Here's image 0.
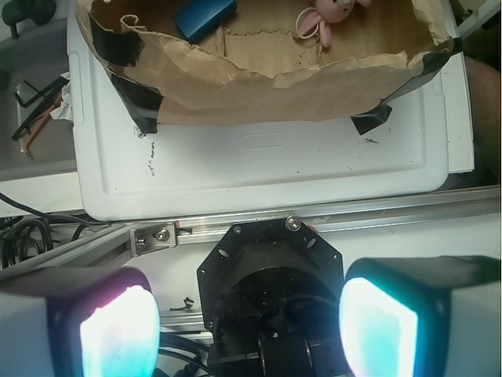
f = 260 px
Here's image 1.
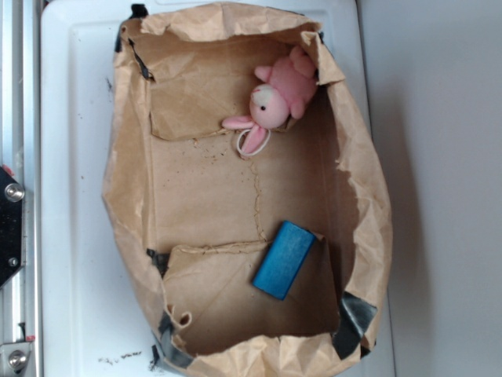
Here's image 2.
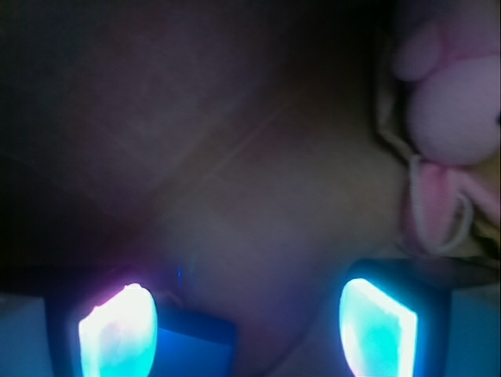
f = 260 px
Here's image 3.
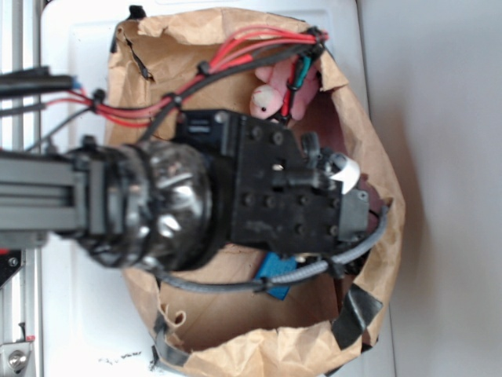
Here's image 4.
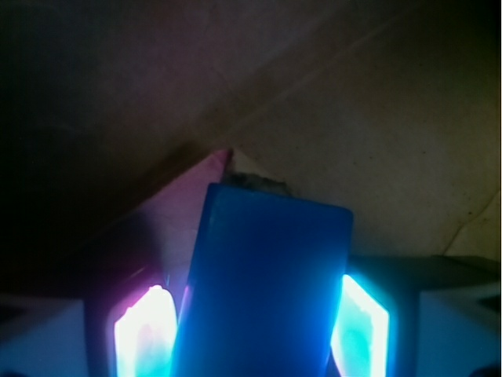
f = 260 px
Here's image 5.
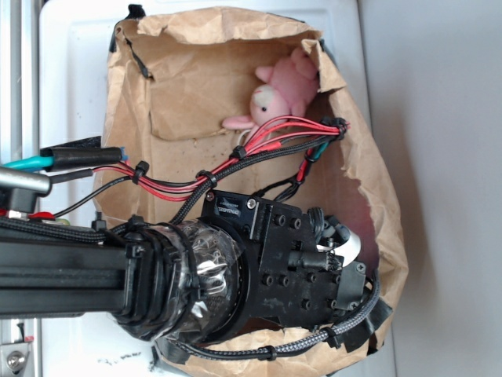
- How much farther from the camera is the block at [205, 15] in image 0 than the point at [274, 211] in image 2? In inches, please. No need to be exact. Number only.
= 7
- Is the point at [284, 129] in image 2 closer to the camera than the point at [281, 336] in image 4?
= no
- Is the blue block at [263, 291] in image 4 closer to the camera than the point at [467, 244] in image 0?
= yes
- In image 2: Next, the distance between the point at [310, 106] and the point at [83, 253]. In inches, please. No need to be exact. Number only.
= 4
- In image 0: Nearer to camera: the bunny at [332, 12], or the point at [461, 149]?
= bunny at [332, 12]
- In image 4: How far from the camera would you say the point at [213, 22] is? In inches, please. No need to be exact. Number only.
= 3
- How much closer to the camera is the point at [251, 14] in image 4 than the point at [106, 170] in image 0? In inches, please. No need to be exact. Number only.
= 8
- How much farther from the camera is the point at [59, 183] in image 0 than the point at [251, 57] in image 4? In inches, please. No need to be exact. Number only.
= 8
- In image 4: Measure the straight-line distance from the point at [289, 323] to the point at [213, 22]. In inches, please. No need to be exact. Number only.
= 4
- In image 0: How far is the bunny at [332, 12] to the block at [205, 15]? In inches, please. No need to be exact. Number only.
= 5
